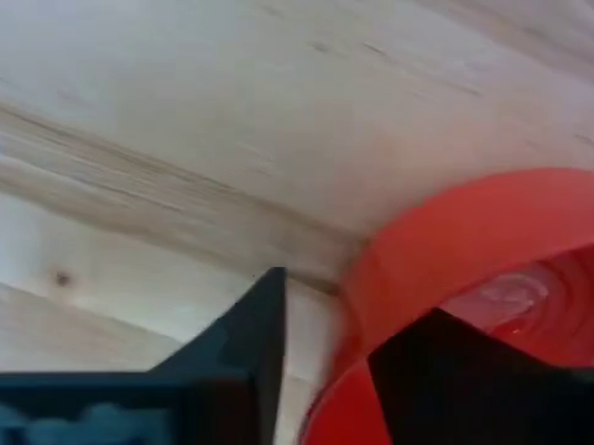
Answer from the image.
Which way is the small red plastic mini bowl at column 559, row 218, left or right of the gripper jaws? Right.
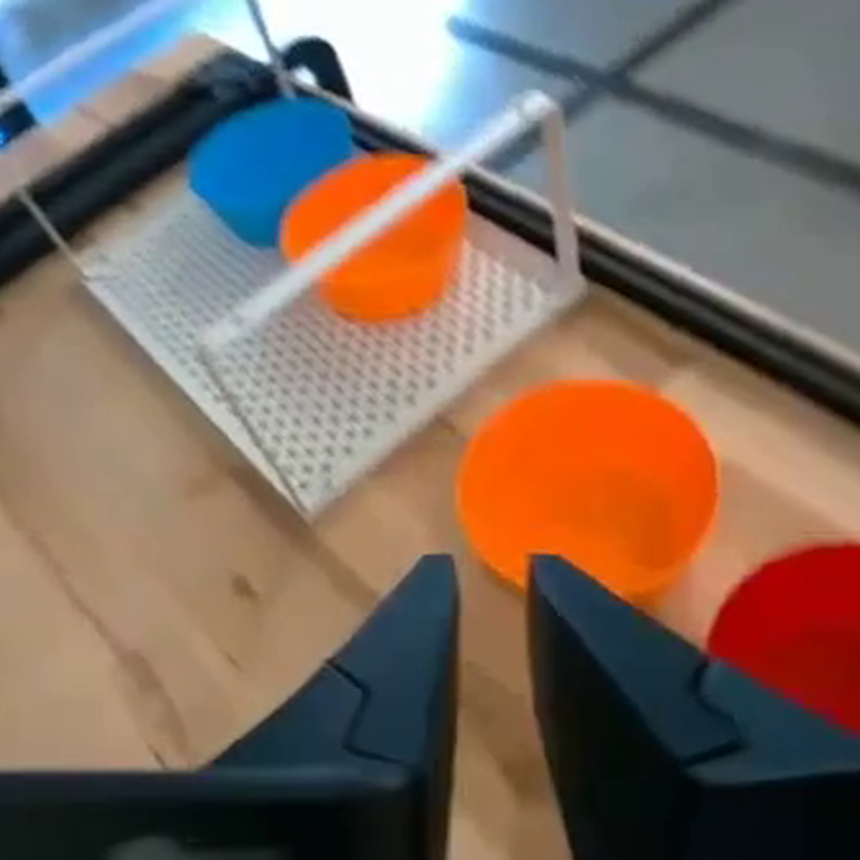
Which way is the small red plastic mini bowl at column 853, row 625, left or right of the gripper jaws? Right.
